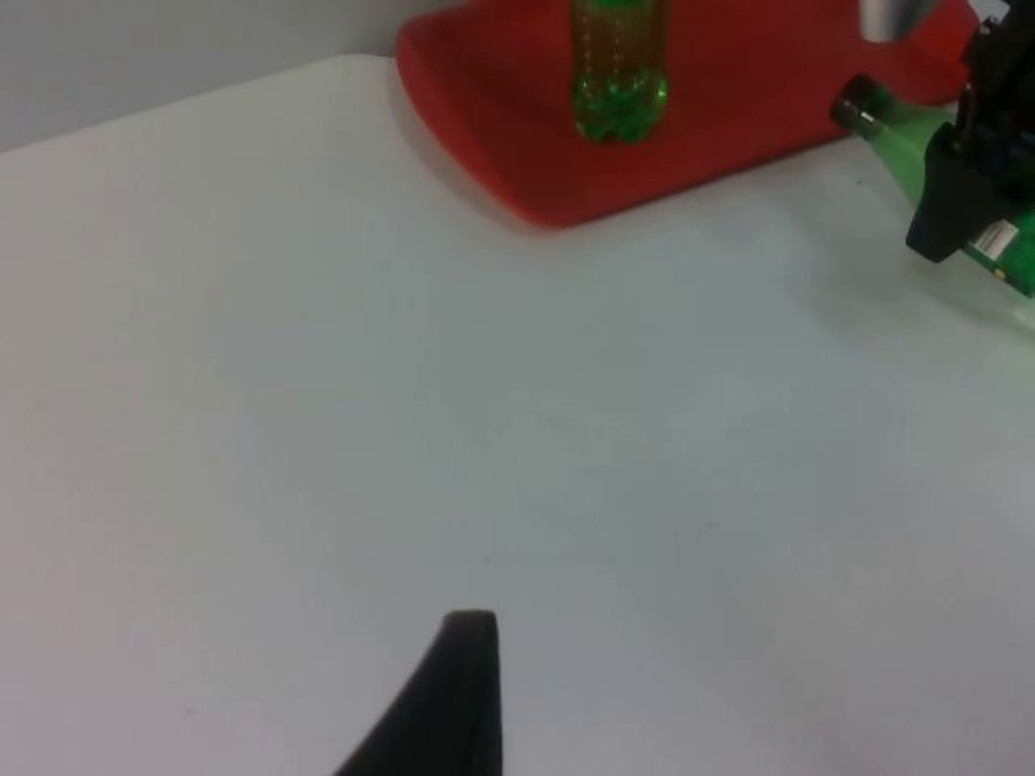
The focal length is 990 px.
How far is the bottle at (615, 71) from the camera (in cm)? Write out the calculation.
Physical size ~ 5.7 cm
Endpoints: (574, 71), (665, 71)
Apparent size = 665 - 574 = 91 px
Distance = focal length * physical size / apparent size = 990 * 5.7 / 91 = 62.0 cm
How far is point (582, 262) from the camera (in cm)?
58.4
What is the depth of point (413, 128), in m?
0.678
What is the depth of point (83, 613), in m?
0.452
